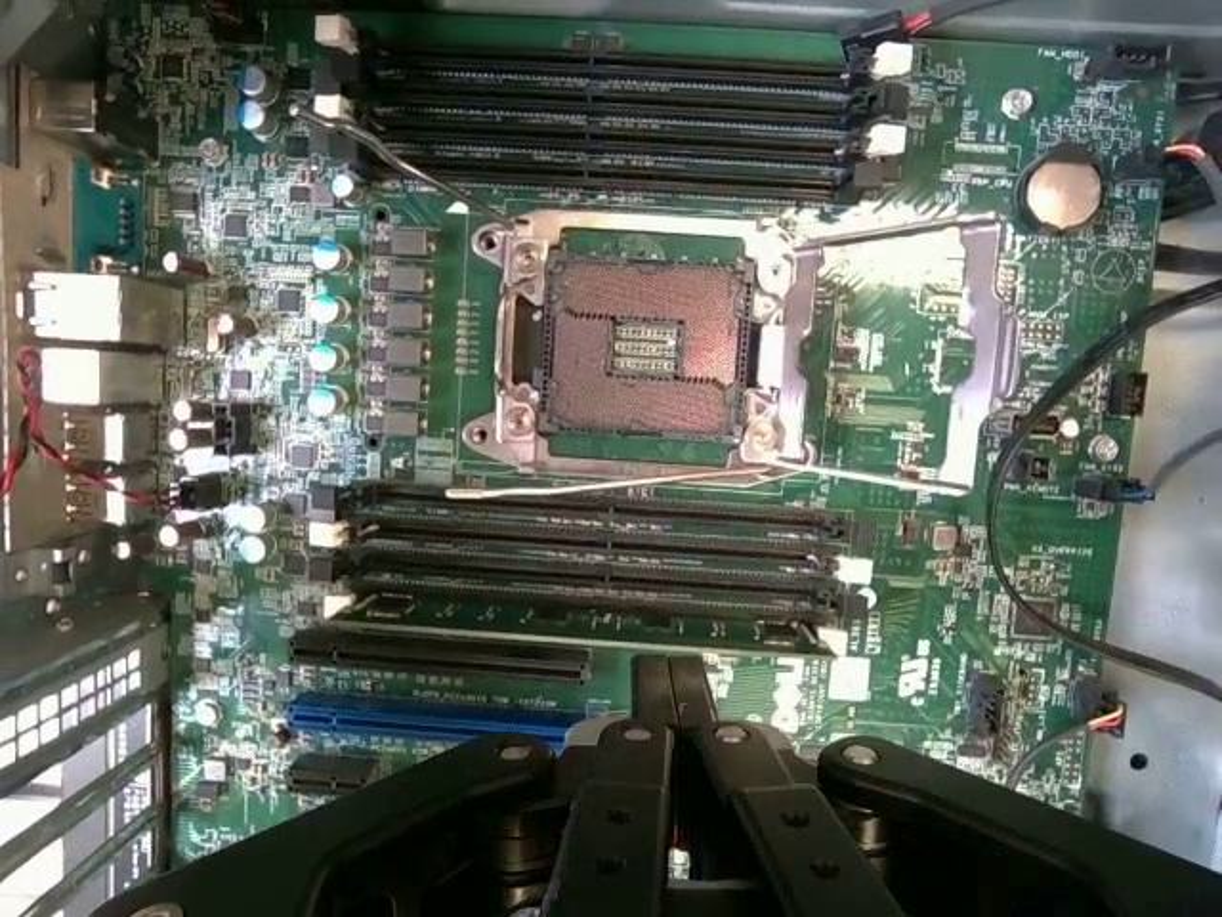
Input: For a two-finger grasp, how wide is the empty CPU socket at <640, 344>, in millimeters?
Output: I'd put it at 57 mm.
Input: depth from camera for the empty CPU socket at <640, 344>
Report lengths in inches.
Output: I'd say 8.5 in.
